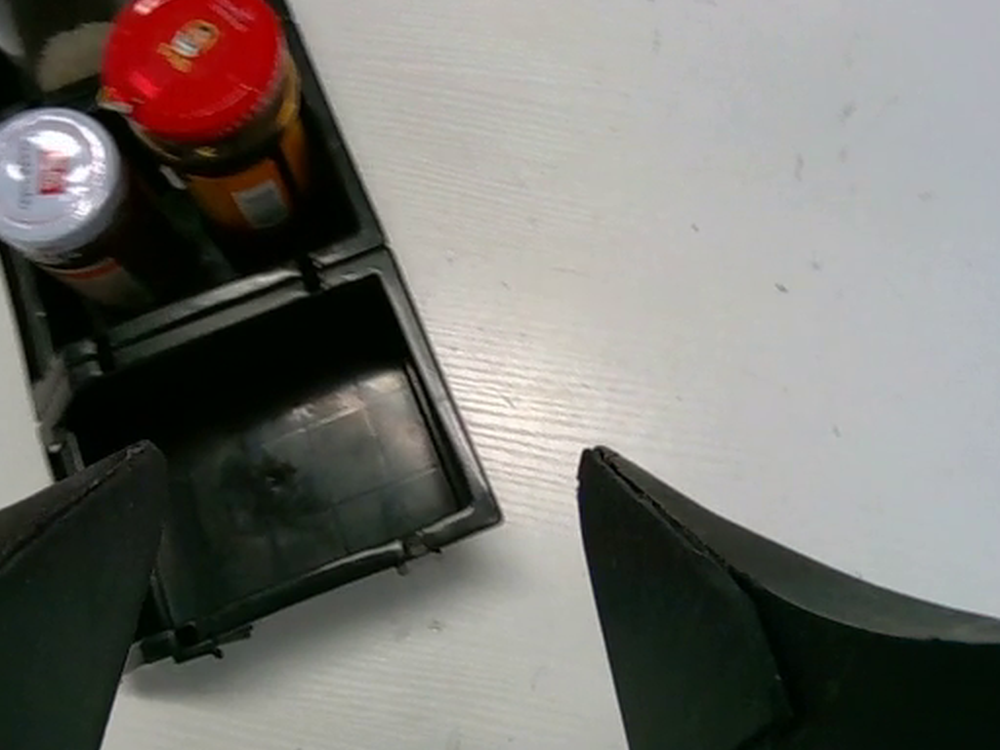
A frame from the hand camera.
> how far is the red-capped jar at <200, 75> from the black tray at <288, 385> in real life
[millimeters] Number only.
154
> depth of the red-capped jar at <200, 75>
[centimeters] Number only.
26.9
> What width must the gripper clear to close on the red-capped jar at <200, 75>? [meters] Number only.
0.062
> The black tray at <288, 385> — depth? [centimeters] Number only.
37.5
